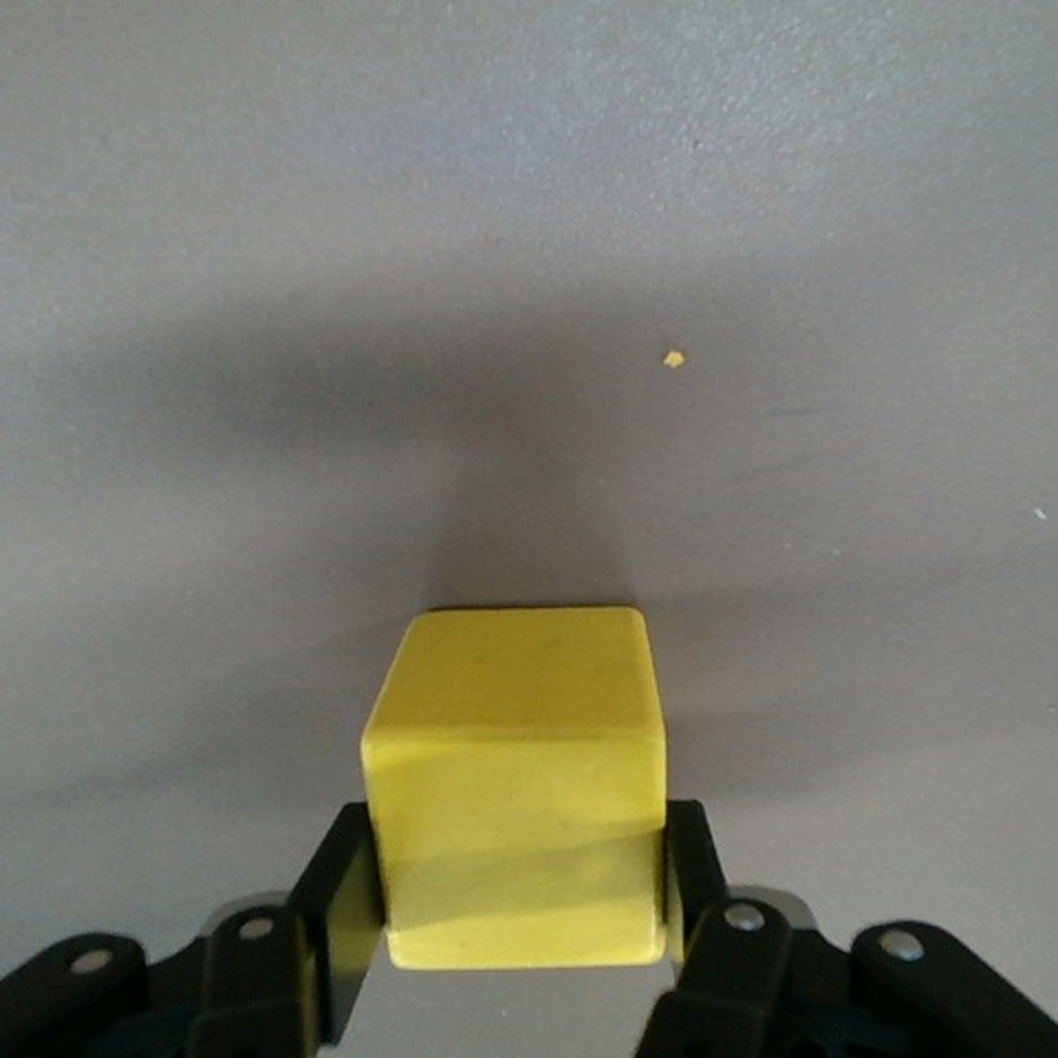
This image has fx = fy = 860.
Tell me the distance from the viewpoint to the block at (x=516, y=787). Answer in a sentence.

In this image, the depth of the block at (x=516, y=787) is roughly 5.4 in.

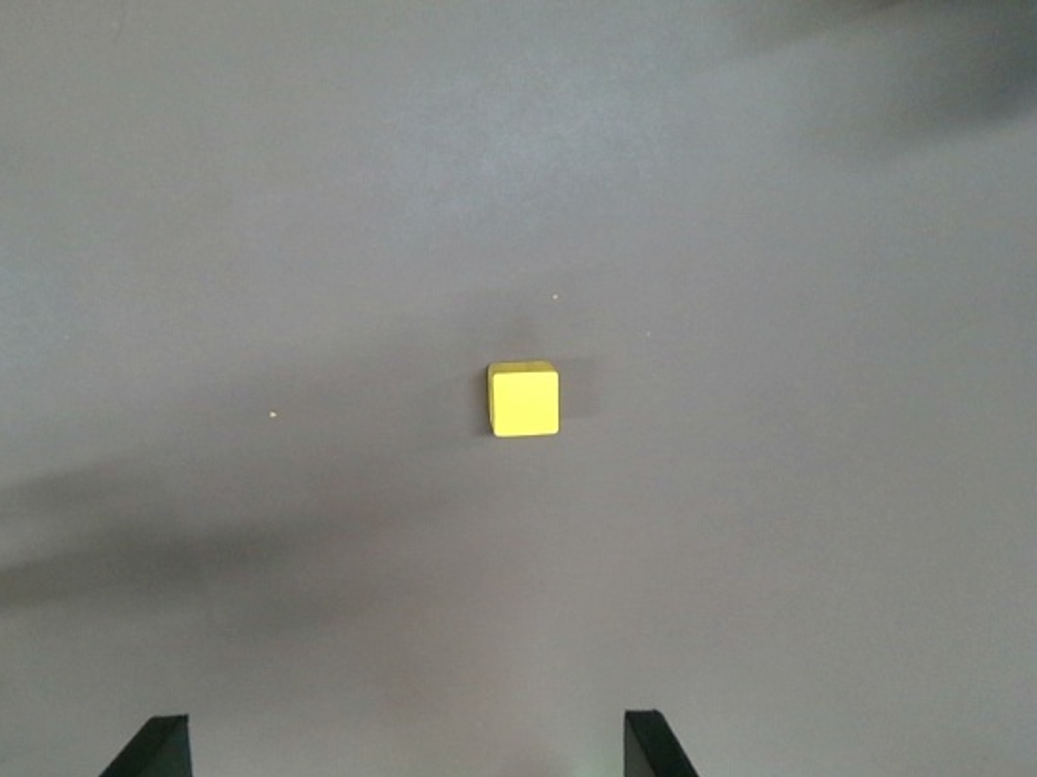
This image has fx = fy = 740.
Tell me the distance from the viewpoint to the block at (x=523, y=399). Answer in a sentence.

In this image, the depth of the block at (x=523, y=399) is roughly 21.9 in.

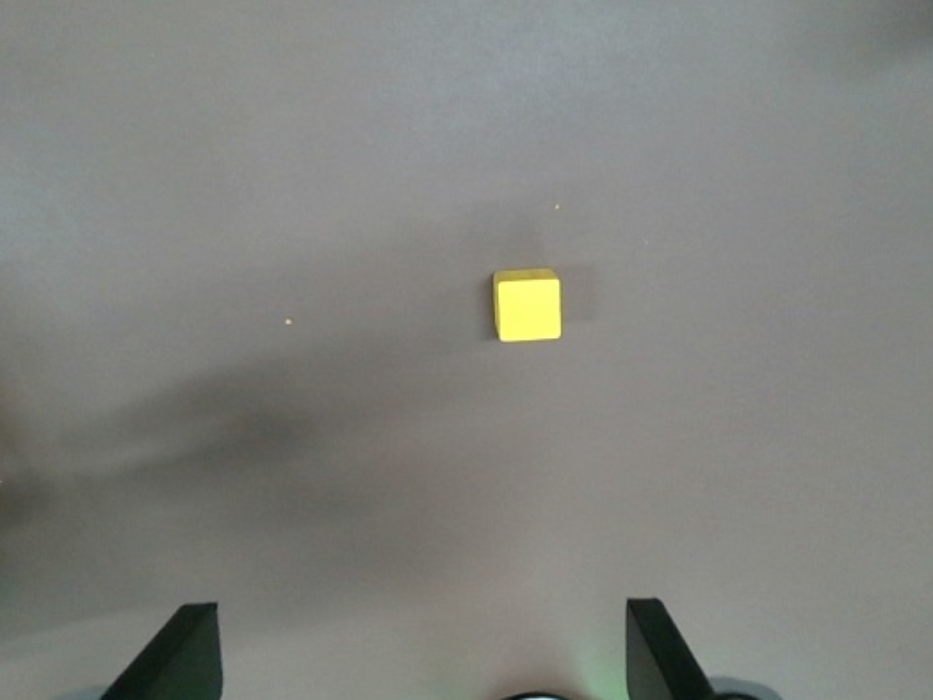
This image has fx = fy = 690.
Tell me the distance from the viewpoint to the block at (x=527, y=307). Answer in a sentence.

In this image, the depth of the block at (x=527, y=307) is roughly 21.5 in.

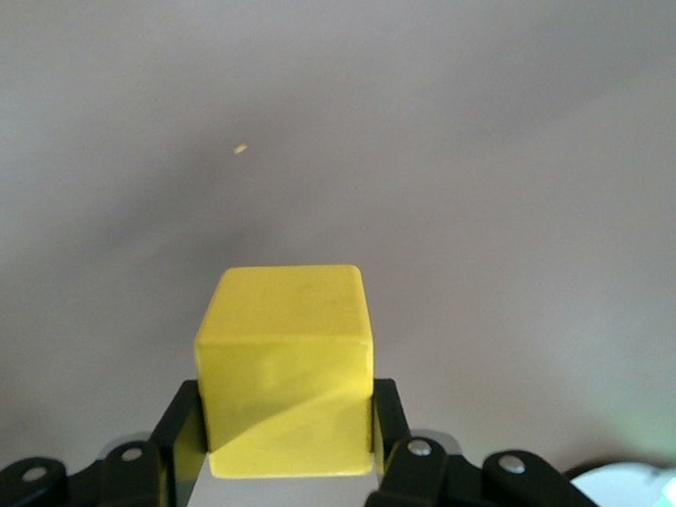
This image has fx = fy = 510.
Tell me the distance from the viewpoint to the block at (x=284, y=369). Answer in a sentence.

In this image, the depth of the block at (x=284, y=369) is roughly 5.4 in.

